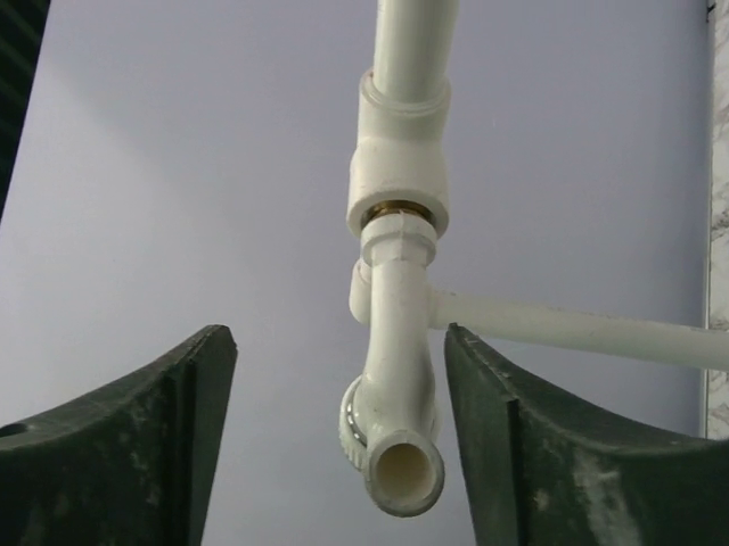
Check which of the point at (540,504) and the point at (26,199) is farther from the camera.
The point at (26,199), it's more distant.

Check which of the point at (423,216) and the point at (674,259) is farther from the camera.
The point at (674,259), it's more distant.

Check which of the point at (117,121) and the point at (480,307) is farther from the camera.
The point at (117,121), it's more distant.

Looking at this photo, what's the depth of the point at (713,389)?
It's roughly 544 millimetres from the lens.

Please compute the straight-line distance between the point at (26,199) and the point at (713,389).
Estimated: 890 millimetres.

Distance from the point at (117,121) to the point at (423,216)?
approx 660 millimetres

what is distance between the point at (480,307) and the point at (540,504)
230 millimetres or so.

